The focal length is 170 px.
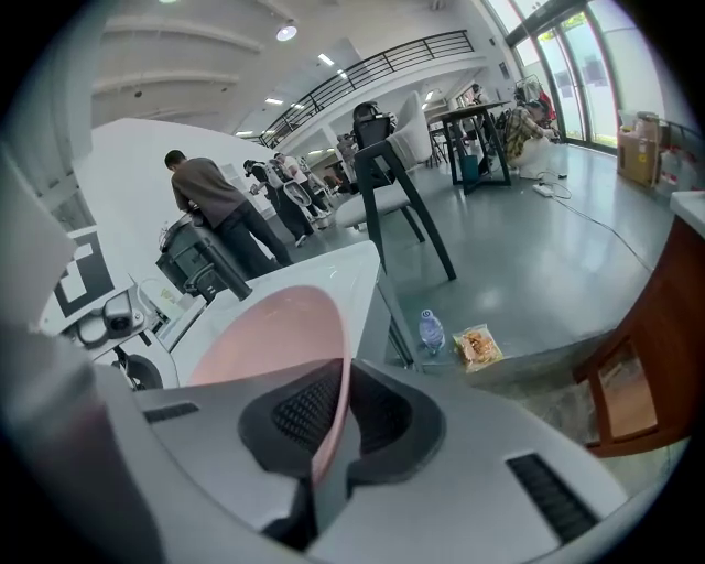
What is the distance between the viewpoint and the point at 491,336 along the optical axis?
439mm

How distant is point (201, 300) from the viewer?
0.746 m

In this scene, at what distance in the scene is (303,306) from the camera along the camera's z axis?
6.66 inches

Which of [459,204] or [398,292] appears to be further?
[459,204]

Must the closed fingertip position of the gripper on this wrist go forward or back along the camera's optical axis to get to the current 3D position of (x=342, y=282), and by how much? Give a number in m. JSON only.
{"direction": "forward", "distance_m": 0.121}

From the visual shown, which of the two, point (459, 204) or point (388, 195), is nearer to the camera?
point (388, 195)

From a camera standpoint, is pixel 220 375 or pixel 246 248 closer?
pixel 220 375

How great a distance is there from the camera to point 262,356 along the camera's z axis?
6.45 inches

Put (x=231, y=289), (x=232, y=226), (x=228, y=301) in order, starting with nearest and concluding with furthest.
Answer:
(x=231, y=289), (x=228, y=301), (x=232, y=226)

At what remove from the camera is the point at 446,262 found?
0.654 m

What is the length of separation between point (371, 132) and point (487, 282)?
143.3 cm

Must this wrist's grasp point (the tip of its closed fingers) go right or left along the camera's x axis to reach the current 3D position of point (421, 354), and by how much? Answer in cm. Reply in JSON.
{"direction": "right", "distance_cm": 25.0}

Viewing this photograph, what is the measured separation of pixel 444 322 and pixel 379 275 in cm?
47.9

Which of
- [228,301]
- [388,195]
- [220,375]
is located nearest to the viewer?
[220,375]

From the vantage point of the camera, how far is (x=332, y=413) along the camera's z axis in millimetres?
91

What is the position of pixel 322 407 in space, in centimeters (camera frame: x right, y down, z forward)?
(-1.7, 7.6, 8.2)

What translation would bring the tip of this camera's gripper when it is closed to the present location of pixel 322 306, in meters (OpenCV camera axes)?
(-0.021, -0.025, 0.049)

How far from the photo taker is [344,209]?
0.751 m

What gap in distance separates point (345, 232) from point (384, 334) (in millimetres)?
1856

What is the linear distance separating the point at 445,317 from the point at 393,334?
1.304ft

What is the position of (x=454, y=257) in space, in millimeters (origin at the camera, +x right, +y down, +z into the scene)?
(551, -107, 805)

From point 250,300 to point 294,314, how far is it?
0.251 metres

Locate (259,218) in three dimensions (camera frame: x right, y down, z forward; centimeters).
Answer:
(-78.2, -49.6, 125.6)

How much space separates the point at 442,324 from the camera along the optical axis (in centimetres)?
56.9

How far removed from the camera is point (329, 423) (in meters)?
0.087

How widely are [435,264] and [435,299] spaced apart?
24.1cm

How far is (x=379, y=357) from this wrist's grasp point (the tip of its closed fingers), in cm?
12.3
